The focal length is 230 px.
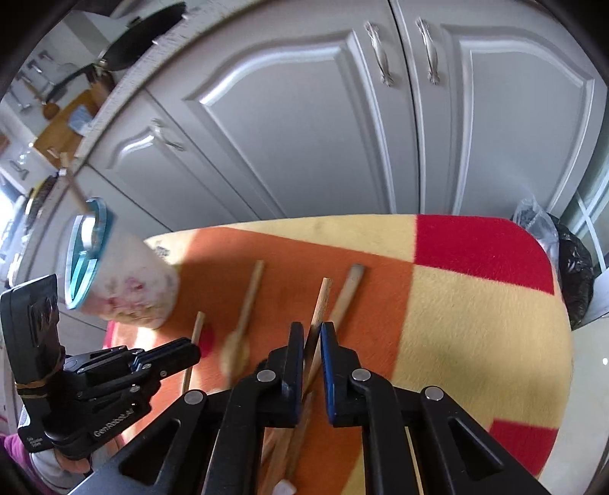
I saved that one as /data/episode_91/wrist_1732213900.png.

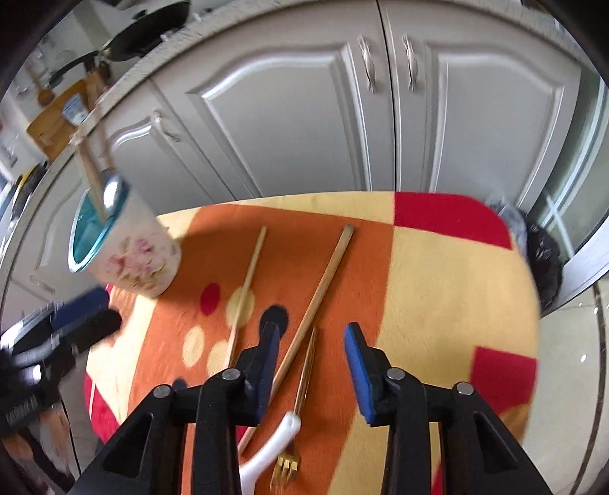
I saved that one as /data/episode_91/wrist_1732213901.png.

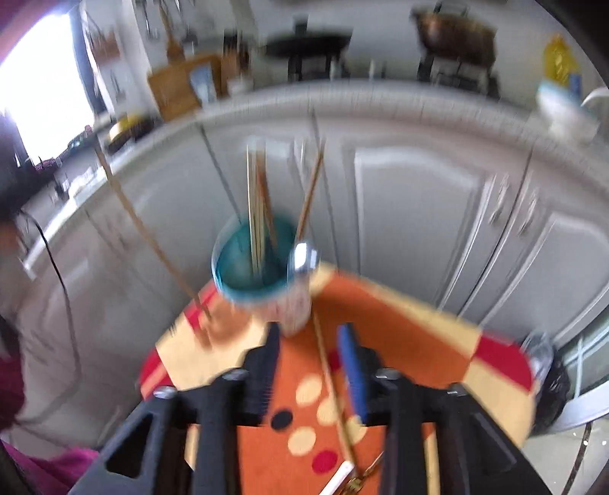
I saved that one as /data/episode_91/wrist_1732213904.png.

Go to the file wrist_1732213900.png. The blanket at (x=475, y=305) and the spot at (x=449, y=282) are 3 centimeters apart.
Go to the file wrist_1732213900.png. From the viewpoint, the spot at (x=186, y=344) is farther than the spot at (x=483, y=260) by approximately 2 centimeters.
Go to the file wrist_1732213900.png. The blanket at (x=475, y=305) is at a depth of 13 centimeters.
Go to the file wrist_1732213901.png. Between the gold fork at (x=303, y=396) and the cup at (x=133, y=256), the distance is 21 centimeters.
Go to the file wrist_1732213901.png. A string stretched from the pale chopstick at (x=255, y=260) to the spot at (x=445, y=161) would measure 46 centimeters.
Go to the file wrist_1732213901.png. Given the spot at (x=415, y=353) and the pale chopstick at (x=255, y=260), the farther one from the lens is the pale chopstick at (x=255, y=260).
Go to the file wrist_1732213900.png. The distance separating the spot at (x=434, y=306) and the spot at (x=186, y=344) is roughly 19 centimeters.
